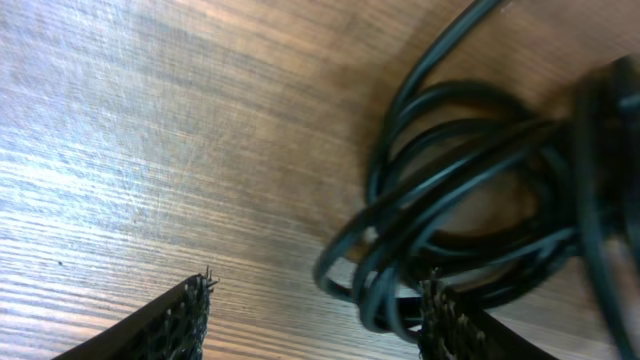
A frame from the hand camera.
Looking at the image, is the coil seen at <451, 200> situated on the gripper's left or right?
right
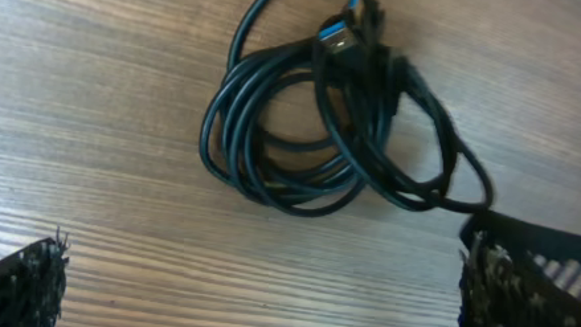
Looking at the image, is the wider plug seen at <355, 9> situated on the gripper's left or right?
right
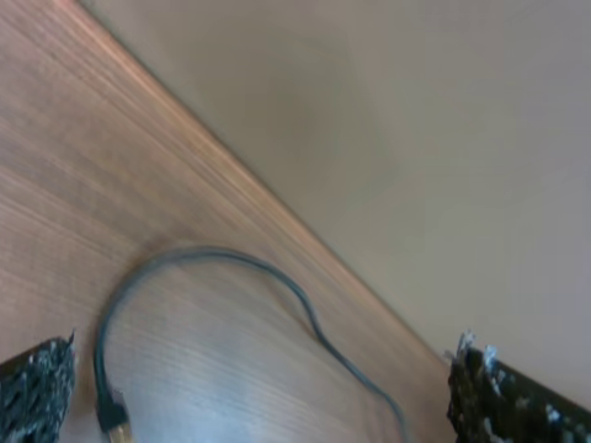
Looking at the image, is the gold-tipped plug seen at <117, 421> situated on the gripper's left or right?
left
